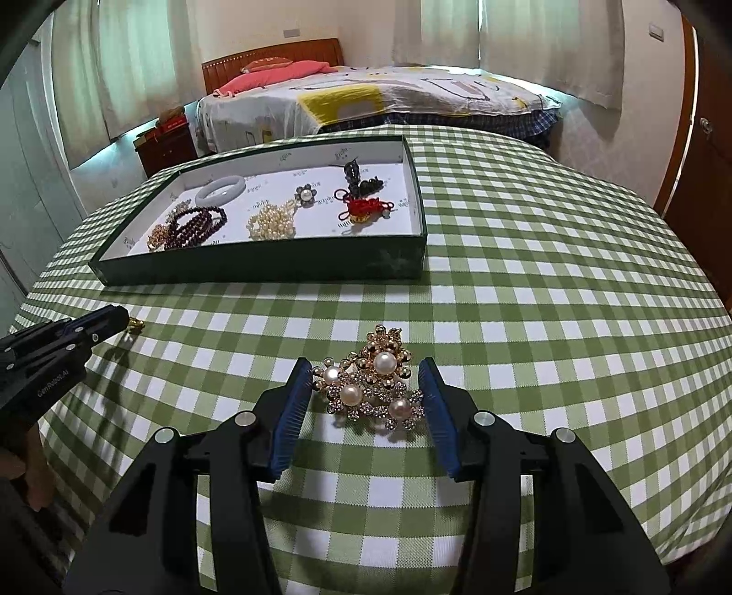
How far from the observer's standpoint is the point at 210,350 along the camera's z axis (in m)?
0.15

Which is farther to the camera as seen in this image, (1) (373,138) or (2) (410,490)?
(1) (373,138)

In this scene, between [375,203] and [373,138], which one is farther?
[373,138]

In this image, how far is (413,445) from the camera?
114mm

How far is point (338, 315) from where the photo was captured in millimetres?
170

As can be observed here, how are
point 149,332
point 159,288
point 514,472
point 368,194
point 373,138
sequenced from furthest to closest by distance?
point 373,138 → point 368,194 → point 159,288 → point 149,332 → point 514,472

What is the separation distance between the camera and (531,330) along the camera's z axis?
15.0 cm

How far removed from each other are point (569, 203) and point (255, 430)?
361 mm

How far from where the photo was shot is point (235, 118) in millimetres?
871

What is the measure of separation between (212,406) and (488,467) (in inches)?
5.47

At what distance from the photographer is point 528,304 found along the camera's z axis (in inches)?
6.45

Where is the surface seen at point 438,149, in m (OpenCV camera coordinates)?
(0.098, -0.199, 0.341)

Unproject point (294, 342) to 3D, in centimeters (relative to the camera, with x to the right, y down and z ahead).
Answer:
(-4.1, 2.7, 15.8)

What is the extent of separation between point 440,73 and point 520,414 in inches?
64.71

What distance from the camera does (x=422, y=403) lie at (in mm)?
108

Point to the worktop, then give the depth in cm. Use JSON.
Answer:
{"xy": [549, 320], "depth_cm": 15.3}

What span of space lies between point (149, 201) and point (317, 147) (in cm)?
23.7

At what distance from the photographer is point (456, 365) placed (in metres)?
0.14
